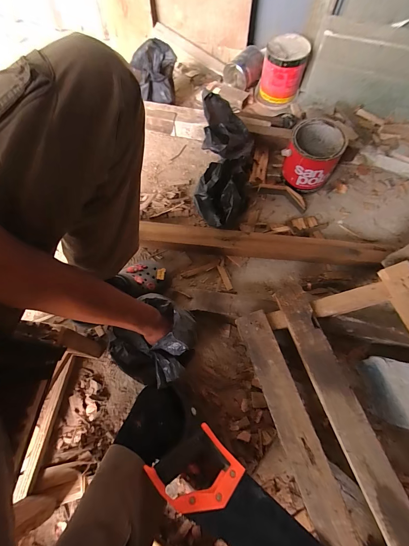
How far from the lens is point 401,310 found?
0.533 meters

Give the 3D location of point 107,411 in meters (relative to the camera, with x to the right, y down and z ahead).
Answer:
(-0.218, 0.309, 0.602)

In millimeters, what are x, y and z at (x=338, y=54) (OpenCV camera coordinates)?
(475, -776, 956)

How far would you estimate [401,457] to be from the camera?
1.888ft

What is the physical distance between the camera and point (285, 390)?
510 millimetres

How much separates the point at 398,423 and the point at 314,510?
0.850ft

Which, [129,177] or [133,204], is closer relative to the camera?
[129,177]

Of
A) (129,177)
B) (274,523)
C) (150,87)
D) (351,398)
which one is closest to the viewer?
(129,177)

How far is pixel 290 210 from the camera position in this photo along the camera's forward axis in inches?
33.10

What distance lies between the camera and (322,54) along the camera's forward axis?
0.976 metres

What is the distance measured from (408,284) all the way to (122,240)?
21.97 inches

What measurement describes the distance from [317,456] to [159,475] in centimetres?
26.9

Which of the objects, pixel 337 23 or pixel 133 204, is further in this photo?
pixel 337 23

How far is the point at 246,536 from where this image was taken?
15.76 inches

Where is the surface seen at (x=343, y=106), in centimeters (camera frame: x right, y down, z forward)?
(51.5, -61.5, 99.6)

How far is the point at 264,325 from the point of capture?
1.838 ft

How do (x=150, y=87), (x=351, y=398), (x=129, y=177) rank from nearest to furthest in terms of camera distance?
(x=129, y=177)
(x=351, y=398)
(x=150, y=87)

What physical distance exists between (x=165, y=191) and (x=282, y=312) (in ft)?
1.734

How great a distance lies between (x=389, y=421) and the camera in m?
0.567

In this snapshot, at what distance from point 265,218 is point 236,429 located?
1.885 ft

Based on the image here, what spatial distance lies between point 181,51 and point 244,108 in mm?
357

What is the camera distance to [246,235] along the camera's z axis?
0.747 meters

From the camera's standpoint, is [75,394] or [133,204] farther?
[75,394]
